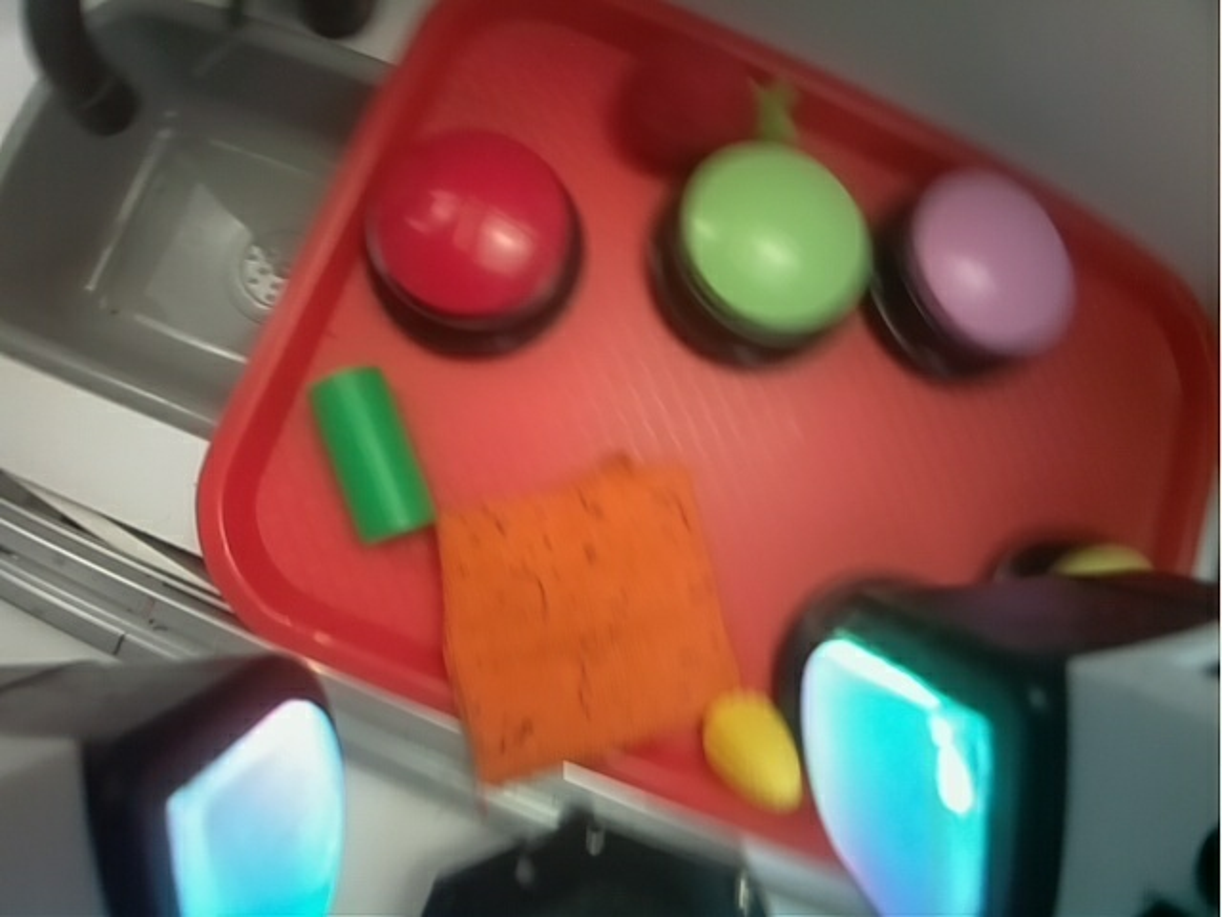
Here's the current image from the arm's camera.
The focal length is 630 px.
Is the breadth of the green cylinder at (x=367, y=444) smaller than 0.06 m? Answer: yep
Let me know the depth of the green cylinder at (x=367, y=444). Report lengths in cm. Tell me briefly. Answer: Measured from the camera, the green cylinder at (x=367, y=444) is 22.0 cm away.
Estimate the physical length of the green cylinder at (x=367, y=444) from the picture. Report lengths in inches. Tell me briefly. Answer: At its longest, the green cylinder at (x=367, y=444) measures roughly 2.4 in.
